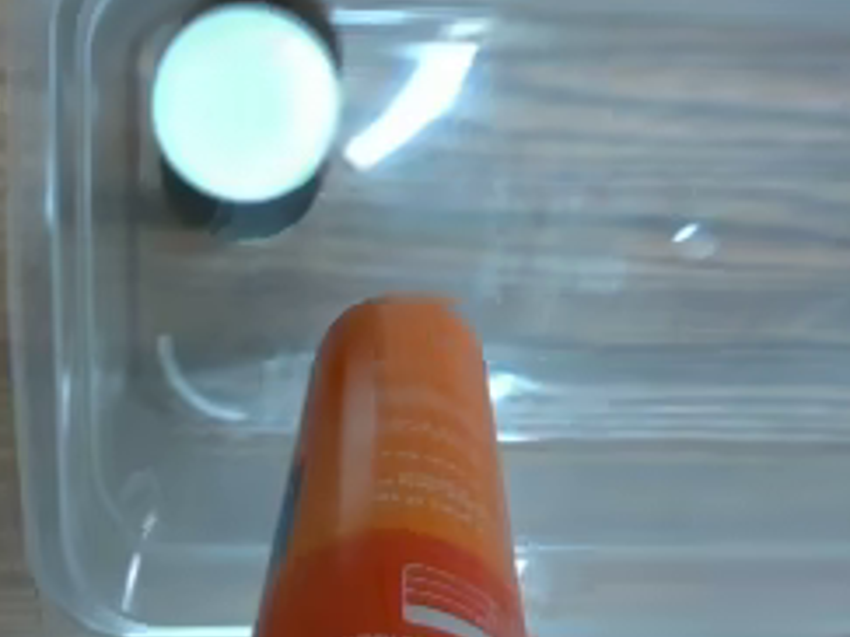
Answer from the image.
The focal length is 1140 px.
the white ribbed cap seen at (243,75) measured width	2.8 cm
